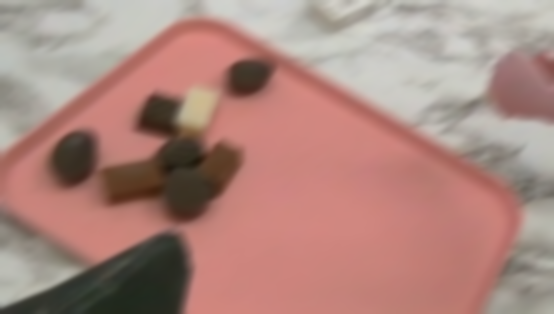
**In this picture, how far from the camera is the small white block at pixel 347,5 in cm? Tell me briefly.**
Approximately 61.3 cm.

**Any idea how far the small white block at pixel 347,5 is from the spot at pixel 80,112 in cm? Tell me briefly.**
23.8 cm or so.

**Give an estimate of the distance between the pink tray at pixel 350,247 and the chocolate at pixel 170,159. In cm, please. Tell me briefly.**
Around 13.1 cm, point to point.

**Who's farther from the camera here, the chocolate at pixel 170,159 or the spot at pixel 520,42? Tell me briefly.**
The spot at pixel 520,42 is further away.

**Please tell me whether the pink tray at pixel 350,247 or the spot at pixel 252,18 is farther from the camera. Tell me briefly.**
The spot at pixel 252,18 is farther.

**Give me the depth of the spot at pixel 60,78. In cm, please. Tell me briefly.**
Somewhere near 53.5 cm.

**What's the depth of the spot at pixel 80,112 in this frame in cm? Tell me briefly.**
Its depth is about 51.5 cm.

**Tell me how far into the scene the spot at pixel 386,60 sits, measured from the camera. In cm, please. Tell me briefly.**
Close to 59.7 cm.

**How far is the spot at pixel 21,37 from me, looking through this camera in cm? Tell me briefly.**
Maybe 55.3 cm.

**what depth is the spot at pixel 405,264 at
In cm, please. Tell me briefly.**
It's about 47.0 cm away.

